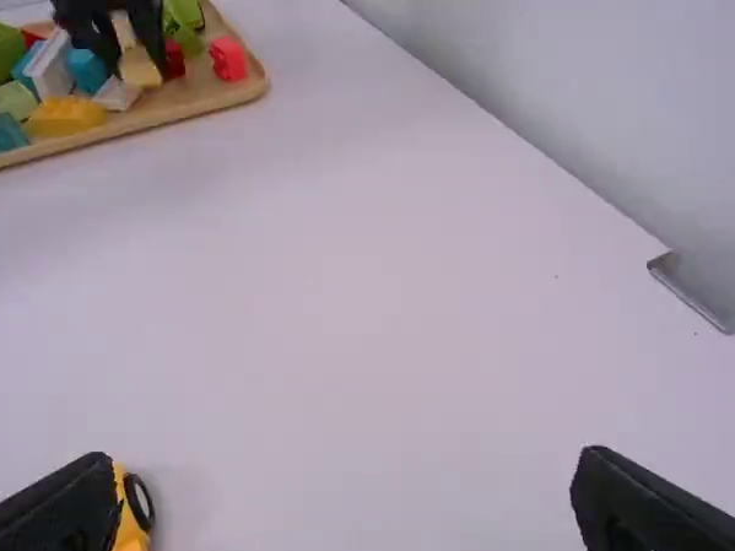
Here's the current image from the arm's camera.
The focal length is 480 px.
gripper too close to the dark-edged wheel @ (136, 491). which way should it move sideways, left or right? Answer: right
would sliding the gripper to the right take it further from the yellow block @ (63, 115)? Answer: yes
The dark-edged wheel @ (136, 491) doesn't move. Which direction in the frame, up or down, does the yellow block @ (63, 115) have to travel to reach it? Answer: down
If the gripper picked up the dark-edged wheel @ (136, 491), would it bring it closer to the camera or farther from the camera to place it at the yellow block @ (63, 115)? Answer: farther
